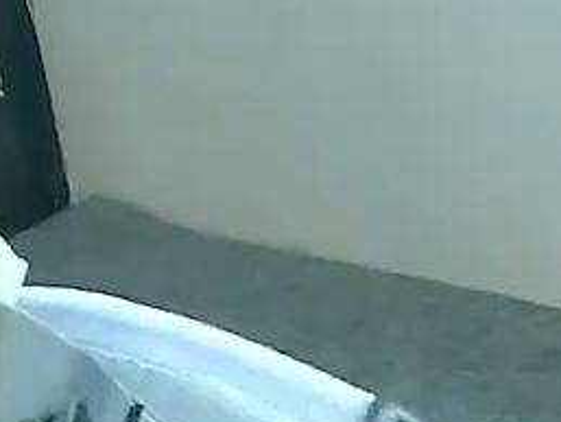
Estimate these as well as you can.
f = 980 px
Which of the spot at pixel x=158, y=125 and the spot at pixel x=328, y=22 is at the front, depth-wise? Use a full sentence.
The spot at pixel x=158, y=125 and the spot at pixel x=328, y=22 differ in depth, and the closer of them is the spot at pixel x=328, y=22.
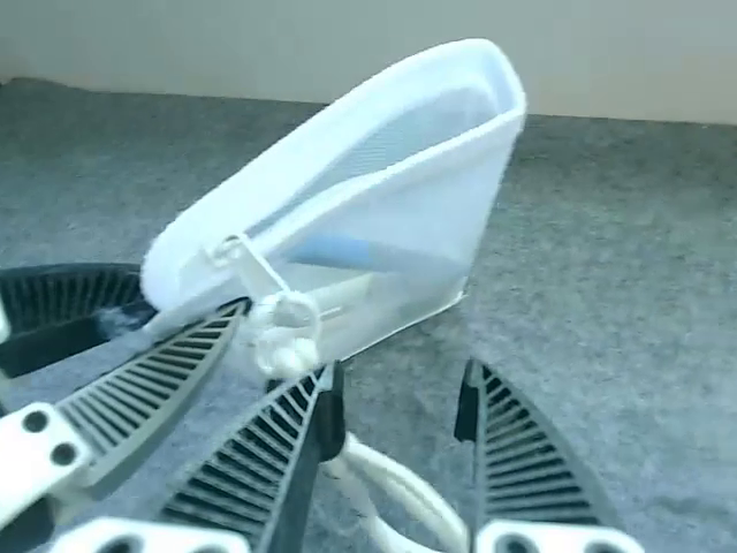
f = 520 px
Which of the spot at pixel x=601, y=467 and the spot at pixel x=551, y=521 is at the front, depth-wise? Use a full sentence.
The spot at pixel x=601, y=467 and the spot at pixel x=551, y=521 differ in depth, and the closer of them is the spot at pixel x=551, y=521.
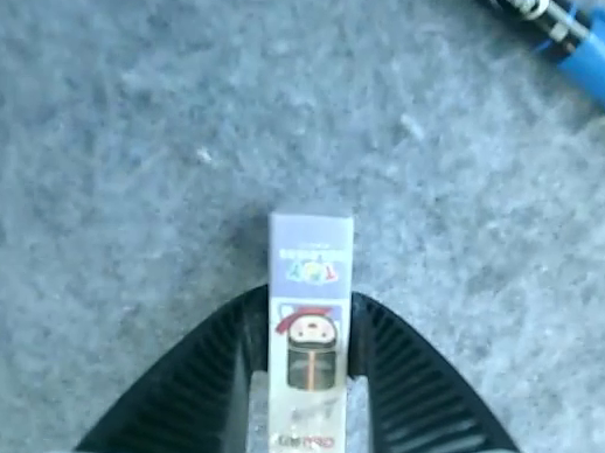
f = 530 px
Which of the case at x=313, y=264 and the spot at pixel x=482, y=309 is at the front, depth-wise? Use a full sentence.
The case at x=313, y=264 and the spot at pixel x=482, y=309 differ in depth, and the closer of them is the case at x=313, y=264.
